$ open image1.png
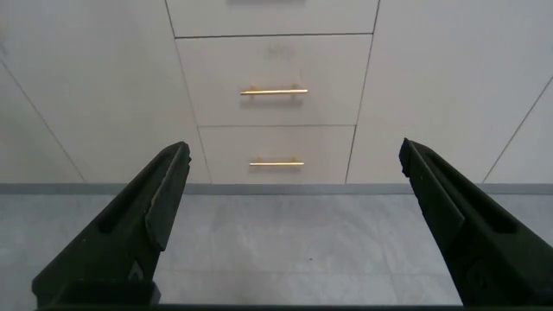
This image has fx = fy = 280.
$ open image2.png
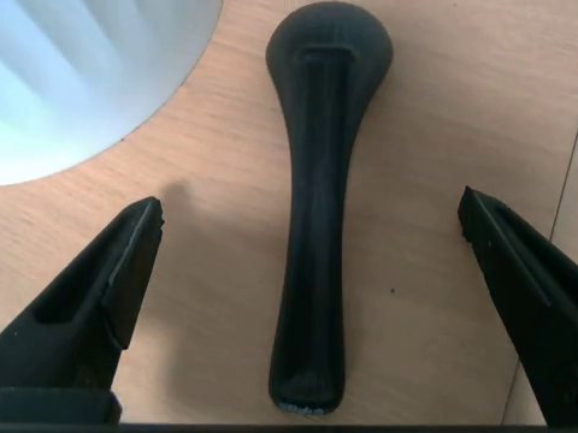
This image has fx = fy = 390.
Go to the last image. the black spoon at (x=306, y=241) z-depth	12 cm
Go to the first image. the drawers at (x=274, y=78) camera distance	65 cm
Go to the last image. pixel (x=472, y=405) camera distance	11 cm
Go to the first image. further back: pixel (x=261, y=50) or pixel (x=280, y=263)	pixel (x=280, y=263)
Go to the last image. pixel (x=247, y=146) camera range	15 cm
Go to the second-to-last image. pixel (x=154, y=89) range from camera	67 cm
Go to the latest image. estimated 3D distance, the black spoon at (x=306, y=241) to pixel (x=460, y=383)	6 cm
